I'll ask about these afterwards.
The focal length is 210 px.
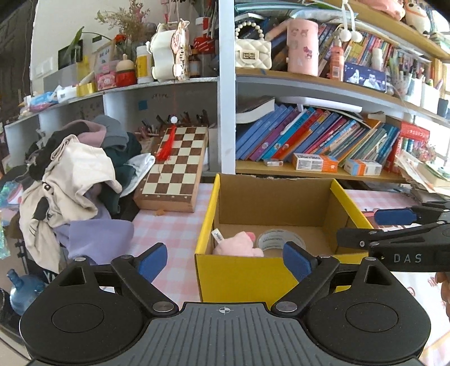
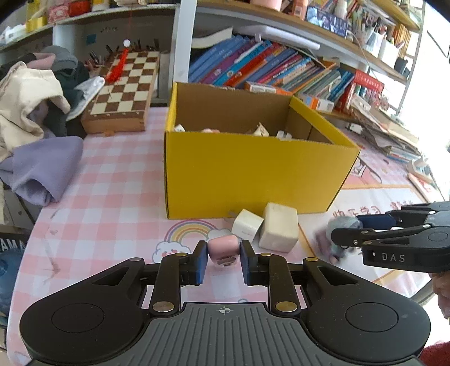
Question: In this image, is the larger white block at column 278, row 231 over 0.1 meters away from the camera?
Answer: Yes

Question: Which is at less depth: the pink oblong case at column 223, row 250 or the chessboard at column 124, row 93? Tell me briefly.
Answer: the pink oblong case

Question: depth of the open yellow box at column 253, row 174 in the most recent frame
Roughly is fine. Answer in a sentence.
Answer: It's about 0.23 meters away.

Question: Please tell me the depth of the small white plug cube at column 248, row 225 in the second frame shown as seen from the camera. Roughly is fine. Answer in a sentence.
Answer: The small white plug cube at column 248, row 225 in the second frame shown sits about 0.23 meters away.

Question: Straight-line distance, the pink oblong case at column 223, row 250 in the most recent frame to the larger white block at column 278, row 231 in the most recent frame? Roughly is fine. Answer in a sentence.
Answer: My estimate is 0.11 meters.

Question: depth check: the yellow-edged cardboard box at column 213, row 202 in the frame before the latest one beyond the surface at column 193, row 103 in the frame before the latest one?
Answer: No

